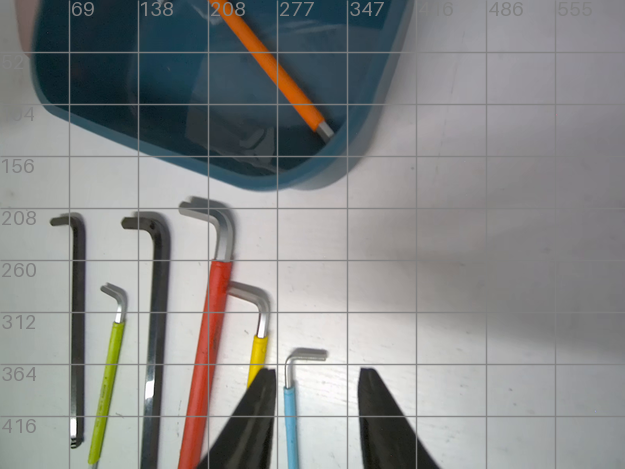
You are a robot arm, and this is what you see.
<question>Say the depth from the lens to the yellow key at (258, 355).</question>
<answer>Close to 0.180 m.</answer>
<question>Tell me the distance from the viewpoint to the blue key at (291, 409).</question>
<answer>Estimated at 0.175 m.</answer>
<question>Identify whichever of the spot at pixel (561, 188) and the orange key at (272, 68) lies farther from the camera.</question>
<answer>The orange key at (272, 68) is deeper.</answer>
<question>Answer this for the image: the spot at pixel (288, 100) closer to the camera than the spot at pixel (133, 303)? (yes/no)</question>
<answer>Yes.</answer>
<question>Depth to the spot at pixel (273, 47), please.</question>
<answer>Estimated at 0.188 m.</answer>
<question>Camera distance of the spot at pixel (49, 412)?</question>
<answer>Depth: 0.262 m.</answer>
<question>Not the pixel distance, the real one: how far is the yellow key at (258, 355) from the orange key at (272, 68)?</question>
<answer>It comes to 0.180 m.</answer>
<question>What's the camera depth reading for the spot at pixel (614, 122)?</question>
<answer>The depth is 0.130 m.</answer>
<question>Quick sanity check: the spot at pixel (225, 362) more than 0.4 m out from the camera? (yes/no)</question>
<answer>No.</answer>
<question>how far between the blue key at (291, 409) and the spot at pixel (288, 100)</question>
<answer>roughly 0.195 m</answer>
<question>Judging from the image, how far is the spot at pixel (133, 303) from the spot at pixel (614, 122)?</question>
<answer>The distance is about 0.339 m.</answer>
